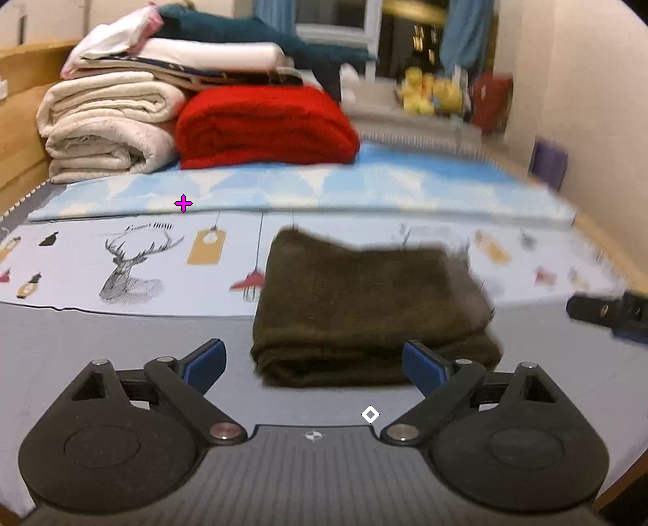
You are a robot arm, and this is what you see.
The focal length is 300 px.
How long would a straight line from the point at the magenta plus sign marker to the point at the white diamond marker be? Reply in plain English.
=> Roughly 61.0 cm.
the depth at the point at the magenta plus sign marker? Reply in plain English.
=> About 66.0 cm from the camera.
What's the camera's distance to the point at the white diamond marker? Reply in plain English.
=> Looks like 30.0 cm.
